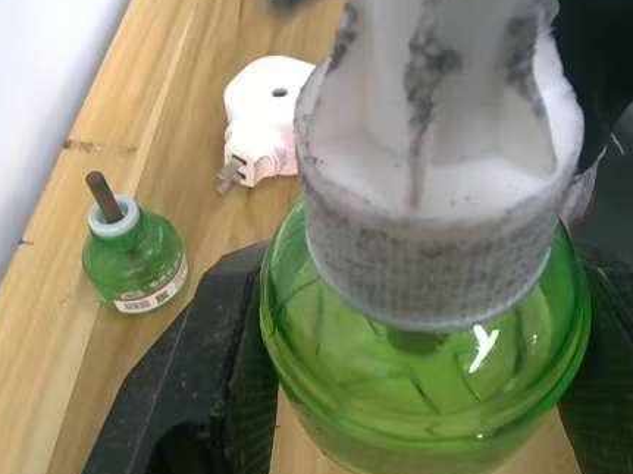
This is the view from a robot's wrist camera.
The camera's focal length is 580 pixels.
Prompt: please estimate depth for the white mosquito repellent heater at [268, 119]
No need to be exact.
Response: Roughly 33 centimeters

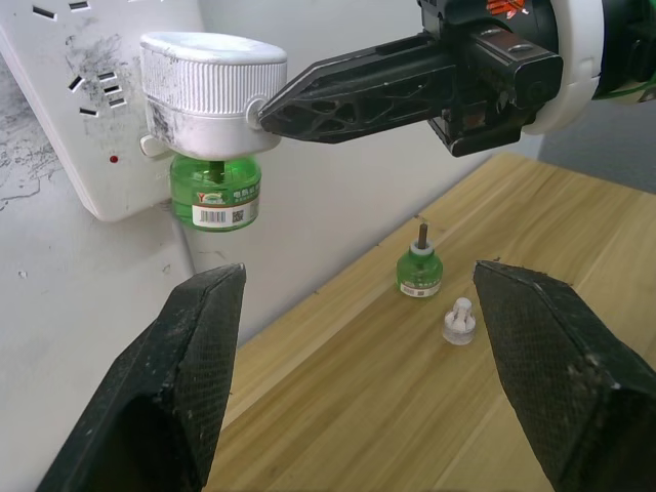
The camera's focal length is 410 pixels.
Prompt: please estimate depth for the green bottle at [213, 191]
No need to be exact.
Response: Roughly 18 centimeters

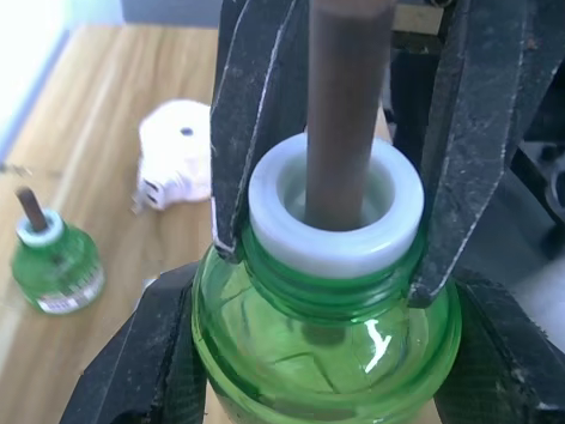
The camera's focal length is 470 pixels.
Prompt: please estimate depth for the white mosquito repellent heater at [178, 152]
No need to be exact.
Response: Roughly 32 centimeters

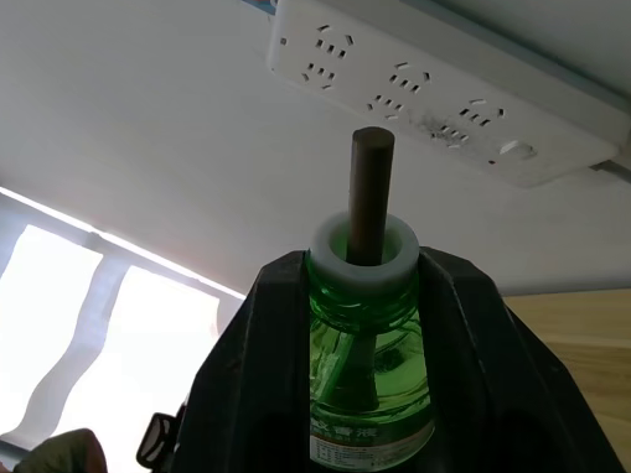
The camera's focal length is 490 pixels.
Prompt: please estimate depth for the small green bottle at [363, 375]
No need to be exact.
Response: Roughly 9 centimeters

